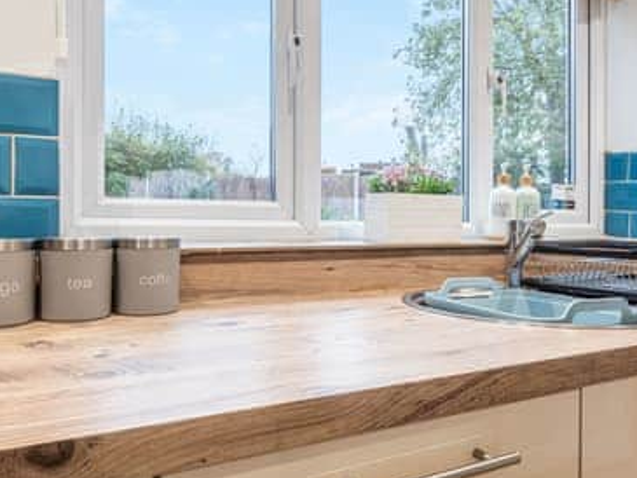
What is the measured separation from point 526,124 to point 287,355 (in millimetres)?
1683

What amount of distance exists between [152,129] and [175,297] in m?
0.50

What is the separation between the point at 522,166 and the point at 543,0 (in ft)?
1.89

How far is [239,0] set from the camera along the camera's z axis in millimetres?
1588

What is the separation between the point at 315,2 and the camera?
5.44 feet

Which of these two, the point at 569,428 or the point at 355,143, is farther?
the point at 355,143

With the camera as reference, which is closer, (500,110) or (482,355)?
(482,355)

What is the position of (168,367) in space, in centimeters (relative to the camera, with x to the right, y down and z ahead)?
(-17, 14, 70)

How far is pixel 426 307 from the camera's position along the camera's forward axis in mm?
1263

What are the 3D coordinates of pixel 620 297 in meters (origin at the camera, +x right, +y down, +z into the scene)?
(0.59, 0.12, 1.32)

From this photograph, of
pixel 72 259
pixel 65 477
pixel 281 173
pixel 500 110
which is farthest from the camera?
pixel 500 110

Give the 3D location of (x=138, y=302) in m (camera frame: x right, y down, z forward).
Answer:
(-0.30, 0.11, 1.07)

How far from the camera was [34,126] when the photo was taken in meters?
1.07

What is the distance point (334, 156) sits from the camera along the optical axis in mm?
1736

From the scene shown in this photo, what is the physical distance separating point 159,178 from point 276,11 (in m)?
0.53

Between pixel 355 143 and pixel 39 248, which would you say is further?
pixel 355 143

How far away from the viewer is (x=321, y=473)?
602 mm

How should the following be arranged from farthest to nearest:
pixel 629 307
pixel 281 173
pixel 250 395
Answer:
pixel 281 173 > pixel 629 307 > pixel 250 395

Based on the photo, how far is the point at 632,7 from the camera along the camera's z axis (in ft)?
7.40

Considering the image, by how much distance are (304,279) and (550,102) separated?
136 cm

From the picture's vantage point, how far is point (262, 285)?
4.34ft

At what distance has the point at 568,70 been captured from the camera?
7.79 feet

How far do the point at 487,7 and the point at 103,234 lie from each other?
4.58 ft
